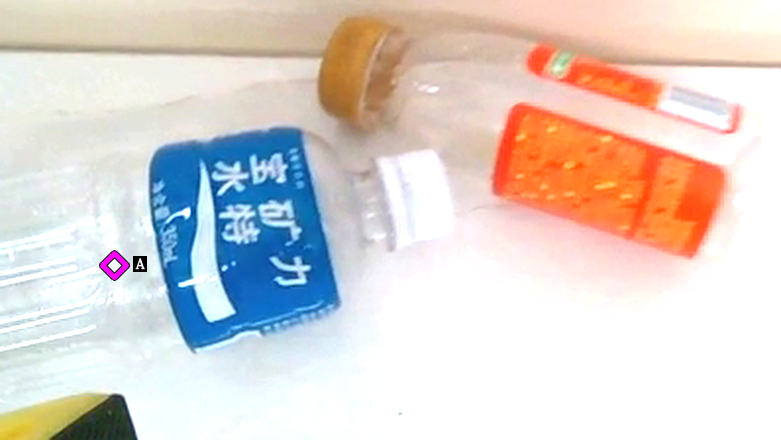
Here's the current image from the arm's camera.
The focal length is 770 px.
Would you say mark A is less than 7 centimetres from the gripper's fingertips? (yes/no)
No.
